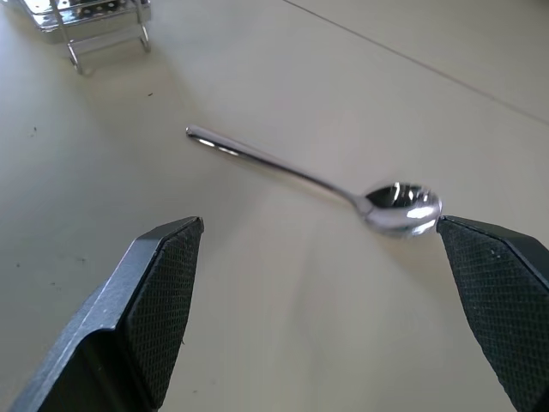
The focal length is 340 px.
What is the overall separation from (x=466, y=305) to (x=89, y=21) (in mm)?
276

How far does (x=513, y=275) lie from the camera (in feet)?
0.229

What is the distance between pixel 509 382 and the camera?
0.071 metres

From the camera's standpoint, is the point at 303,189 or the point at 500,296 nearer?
the point at 500,296

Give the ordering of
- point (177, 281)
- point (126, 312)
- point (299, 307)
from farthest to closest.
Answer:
point (299, 307) → point (177, 281) → point (126, 312)

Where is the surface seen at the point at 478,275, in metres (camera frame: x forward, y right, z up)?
(0.083, 0.051, -0.017)

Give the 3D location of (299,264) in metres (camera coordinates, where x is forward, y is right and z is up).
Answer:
(0.193, 0.017, -0.033)

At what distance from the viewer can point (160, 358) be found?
0.227 feet

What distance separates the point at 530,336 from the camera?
0.065m

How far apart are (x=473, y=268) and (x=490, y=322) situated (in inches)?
0.53

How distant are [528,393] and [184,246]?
0.263 feet

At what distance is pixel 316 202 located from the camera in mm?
222

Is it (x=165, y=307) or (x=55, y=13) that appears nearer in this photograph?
(x=165, y=307)

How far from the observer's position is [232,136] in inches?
9.34

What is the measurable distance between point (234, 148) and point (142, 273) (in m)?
0.174

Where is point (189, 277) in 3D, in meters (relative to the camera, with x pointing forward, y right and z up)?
(0.091, -0.022, -0.019)

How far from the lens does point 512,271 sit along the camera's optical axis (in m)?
0.070

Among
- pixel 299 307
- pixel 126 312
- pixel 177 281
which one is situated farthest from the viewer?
pixel 299 307

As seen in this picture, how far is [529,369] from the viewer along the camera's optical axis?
0.066m

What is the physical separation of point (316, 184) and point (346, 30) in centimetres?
21.1

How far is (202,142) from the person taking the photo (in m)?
0.230

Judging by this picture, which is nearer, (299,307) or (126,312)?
(126,312)
